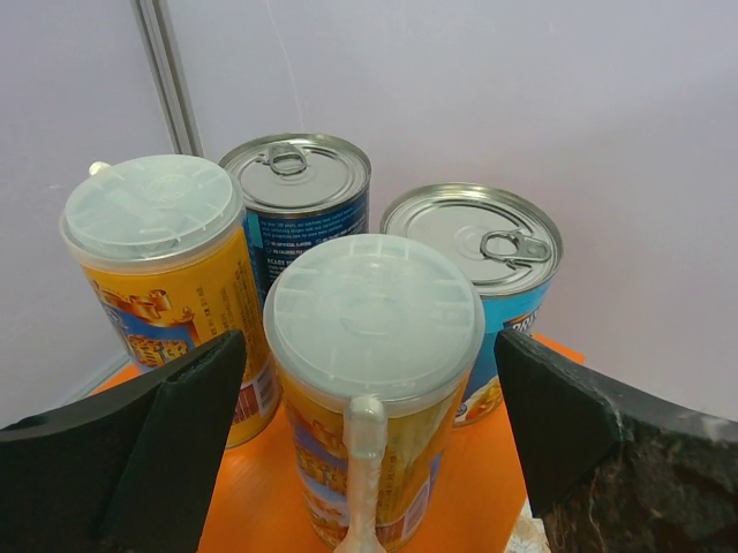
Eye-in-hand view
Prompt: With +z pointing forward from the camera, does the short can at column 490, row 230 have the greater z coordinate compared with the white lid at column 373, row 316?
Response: Yes.

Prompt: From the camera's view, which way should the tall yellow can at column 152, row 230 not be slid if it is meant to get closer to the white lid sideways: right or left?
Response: Left.

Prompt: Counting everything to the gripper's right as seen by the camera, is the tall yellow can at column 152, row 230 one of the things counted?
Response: No.

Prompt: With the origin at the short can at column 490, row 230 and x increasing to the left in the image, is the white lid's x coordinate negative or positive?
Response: Positive.

